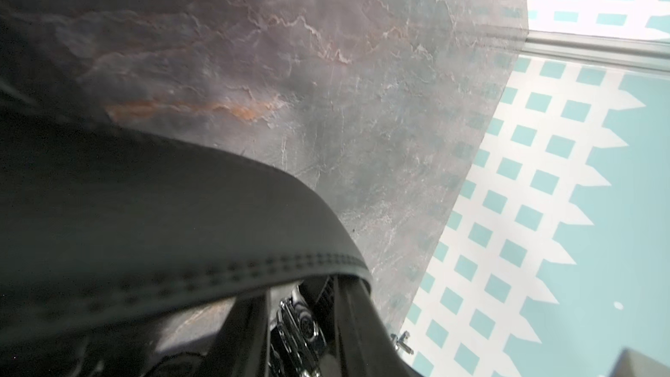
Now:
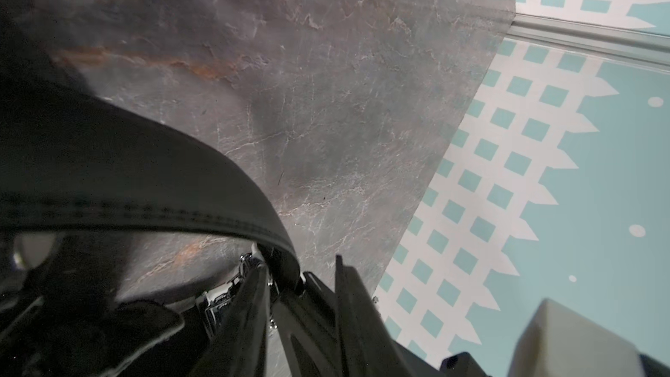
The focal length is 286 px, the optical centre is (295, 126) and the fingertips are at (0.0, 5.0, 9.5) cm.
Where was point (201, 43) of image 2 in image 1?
[241, 86]
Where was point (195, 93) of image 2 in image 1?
[234, 135]
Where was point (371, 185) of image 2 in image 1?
[398, 213]
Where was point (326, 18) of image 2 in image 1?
[354, 52]
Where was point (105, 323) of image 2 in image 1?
out of view
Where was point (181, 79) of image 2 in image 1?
[222, 123]
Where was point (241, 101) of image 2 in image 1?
[276, 139]
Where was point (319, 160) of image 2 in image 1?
[348, 191]
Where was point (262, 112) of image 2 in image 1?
[296, 148]
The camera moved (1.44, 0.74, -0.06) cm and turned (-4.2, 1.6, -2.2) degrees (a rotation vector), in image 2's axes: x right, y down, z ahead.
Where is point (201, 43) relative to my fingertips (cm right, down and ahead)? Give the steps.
In image 1: (241, 86)
Lens distortion: small
With the camera's turn undone = (241, 86) rotated by (4.2, -1.6, 2.2) degrees = (234, 62)
Shift in x = 234 − 201 = 33 px
Pixels from centre = 234 − 295 = -61 px
Depth = (focal length × move right − pixels from centre × move ahead) ÷ shift = (286 × 1.44 − (-61) × (-0.06)) ÷ 33 = (411.84 − 3.66) ÷ 33 = 408.18 ÷ 33 = 12.4 cm
Right of the camera ≈ -4.1 cm
Down from the camera ≈ -3.4 cm
Offset = (right, down, depth) − fingertips = (-4.1, -3.4, 12.4) − (0.0, 5.0, 9.5) = (-4.1, -8.4, 2.9) cm
Between the fingers? no
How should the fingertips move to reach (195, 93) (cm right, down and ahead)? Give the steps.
In image 1: (234, 135)
Lens distortion: small
With the camera's turn undone = (234, 135) rotated by (4.2, -1.6, 2.2) degrees = (226, 111)
Shift in x = 226 − 195 = 31 px
Pixels from centre = 226 − 295 = -69 px
Depth = (focal length × move right − pixels from centre × move ahead) ÷ shift = (286 × 1.44 − (-69) × (-0.06)) ÷ 31 = (411.84 − 4.14) ÷ 31 = 407.7 ÷ 31 = 13.2 cm
Right of the camera = (x − centre x) × depth ÷ focal length = (195 − 295) × 13.2 ÷ 286 = -4.6 cm
Down from the camera = (y − centre y) × depth ÷ focal length = (93 − 126) × 13.2 ÷ 286 = -1.5 cm
Offset = (right, down, depth) − fingertips = (-4.6, -1.5, 13.2) − (0.0, 5.0, 9.5) = (-4.6, -6.5, 3.7) cm
Between the fingers? no
